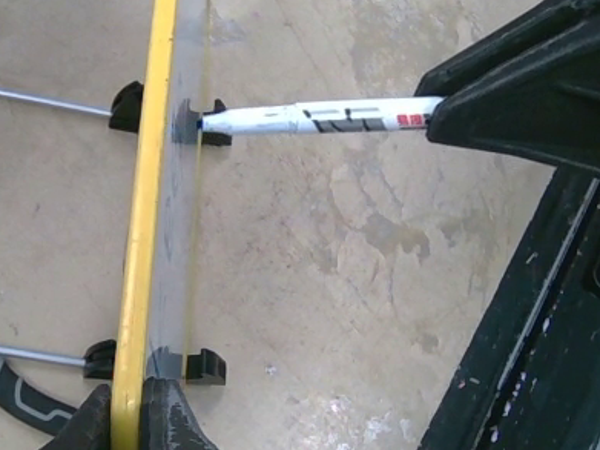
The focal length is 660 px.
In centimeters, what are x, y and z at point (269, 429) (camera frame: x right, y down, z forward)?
(-1.7, 11.2, 35.6)

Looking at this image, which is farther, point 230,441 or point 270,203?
point 270,203

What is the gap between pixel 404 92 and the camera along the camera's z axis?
495 millimetres

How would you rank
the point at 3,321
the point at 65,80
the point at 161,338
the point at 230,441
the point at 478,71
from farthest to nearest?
the point at 65,80, the point at 230,441, the point at 3,321, the point at 478,71, the point at 161,338

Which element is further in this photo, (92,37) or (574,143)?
(92,37)

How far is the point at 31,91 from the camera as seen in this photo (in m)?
0.37

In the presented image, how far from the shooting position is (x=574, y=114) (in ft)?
0.72

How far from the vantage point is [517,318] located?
458 millimetres

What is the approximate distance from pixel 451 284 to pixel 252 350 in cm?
14.8

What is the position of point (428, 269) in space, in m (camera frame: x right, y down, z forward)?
(0.080, 0.029, 0.443)

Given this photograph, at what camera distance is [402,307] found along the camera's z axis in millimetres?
423

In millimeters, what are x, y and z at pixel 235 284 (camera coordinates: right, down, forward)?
(-38, 35, 381)

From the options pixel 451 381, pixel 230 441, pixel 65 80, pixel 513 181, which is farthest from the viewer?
pixel 513 181

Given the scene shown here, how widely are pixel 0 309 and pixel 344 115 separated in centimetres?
21.1

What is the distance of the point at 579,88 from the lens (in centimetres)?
21.1

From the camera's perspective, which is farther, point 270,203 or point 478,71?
point 270,203

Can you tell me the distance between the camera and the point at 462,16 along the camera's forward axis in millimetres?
553

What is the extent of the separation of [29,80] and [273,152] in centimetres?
15.6

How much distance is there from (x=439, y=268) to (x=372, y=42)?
0.17 metres

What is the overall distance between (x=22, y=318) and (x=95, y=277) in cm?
4.6

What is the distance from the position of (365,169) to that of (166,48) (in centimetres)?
30.8

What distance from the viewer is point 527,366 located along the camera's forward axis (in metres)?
0.44

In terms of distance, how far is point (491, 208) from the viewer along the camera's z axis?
0.49 m
